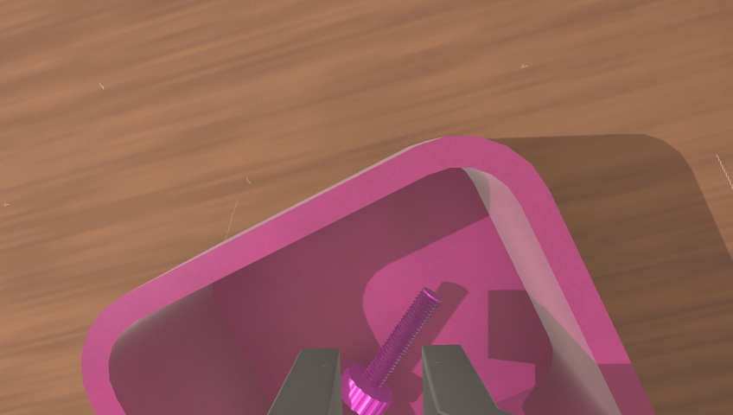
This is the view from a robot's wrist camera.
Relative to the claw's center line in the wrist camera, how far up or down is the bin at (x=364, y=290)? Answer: 0.007 metres up
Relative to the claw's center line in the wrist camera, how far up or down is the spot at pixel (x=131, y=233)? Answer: 0.026 metres up
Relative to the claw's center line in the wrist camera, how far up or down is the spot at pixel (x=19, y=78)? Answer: 0.083 metres up
